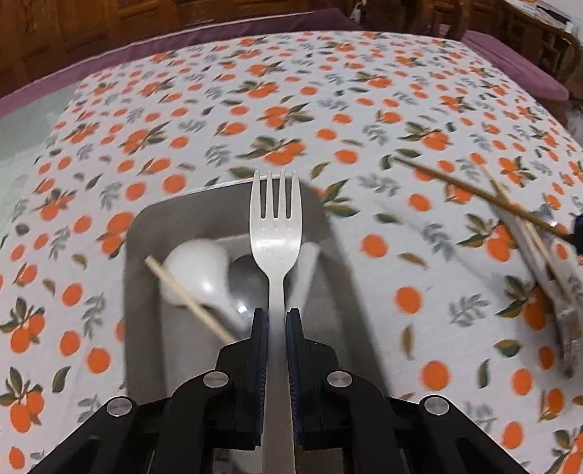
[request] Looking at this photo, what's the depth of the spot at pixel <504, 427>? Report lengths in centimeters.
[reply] Approx. 14.5 cm.
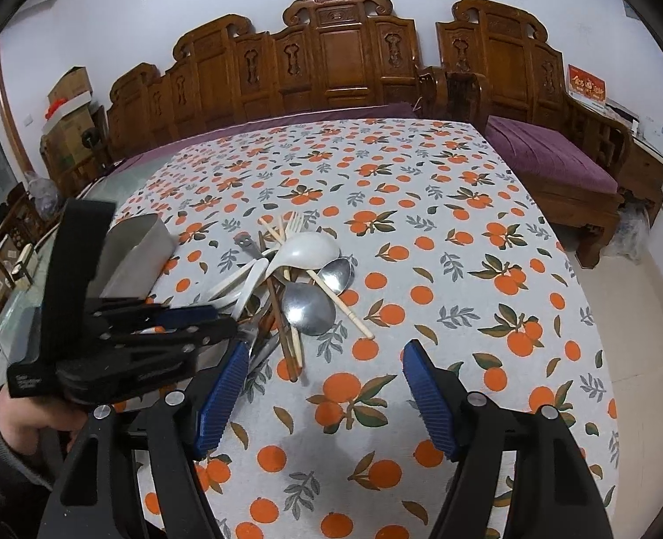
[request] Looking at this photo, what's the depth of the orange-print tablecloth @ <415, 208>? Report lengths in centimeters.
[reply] Approx. 32.4 cm.
